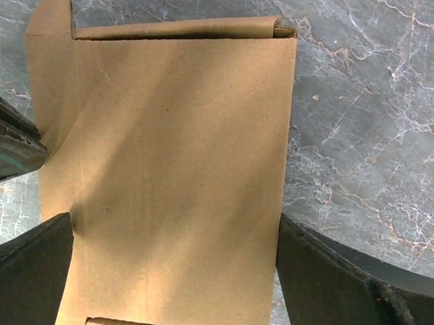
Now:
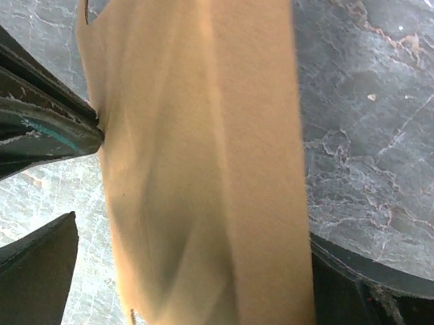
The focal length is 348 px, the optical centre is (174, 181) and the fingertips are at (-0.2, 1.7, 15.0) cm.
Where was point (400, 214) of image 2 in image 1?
[337, 191]
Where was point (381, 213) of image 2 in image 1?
[324, 191]
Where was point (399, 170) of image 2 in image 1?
[336, 156]
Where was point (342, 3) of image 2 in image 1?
[292, 18]
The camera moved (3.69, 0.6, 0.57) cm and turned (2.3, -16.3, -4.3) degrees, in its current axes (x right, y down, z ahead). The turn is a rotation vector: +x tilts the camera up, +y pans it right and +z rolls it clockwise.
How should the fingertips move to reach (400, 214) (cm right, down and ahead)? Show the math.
Same point in image 1: (337, 191)
Lens distortion: small
With the camera's turn undone = (337, 191) rotated by (-2.3, 16.3, 4.3) degrees = (479, 228)
Parallax in x = 479 - 400 = 79 px
Pixels from centre = 479 - 174 = 305 px
Depth = (focal length * move right - pixels from centre * move ahead) / parallax = (348 * 3.69 - 305 * 0.57) / 79 = (1284.12 - 173.85) / 79 = 1110.27 / 79 = 14.1 cm
Right of the camera: about 9.3 cm
Down from the camera: about 1.4 cm
Offset = (right, down, depth) - fingertips = (9.3, 1.4, 14.1) - (-0.2, 1.7, 15.0) = (9.5, -0.3, -0.9) cm
Between the fingers? no
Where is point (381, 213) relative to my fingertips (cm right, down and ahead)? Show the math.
Same point in image 1: (324, 191)
Lens distortion: small
With the camera's turn undone = (324, 191) rotated by (-2.3, 16.3, 4.3) degrees = (461, 226)
Parallax in x = 461 - 381 = 80 px
Pixels from centre = 461 - 174 = 287 px
Depth = (focal length * move right - pixels from centre * move ahead) / parallax = (348 * 3.69 - 287 * 0.57) / 80 = (1284.12 - 163.59) / 80 = 1120.53 / 80 = 14.0 cm
Right of the camera = (x - centre x) * depth / focal length = (381 - 174) * 14.0 / 348 = 8.3 cm
Down from the camera = (y - centre y) * depth / focal length = (213 - 181) * 14.0 / 348 = 1.3 cm
Offset = (right, down, depth) - fingertips = (8.3, 1.3, 14.0) - (-0.2, 1.7, 15.0) = (8.5, -0.4, -1.0) cm
Between the fingers? no
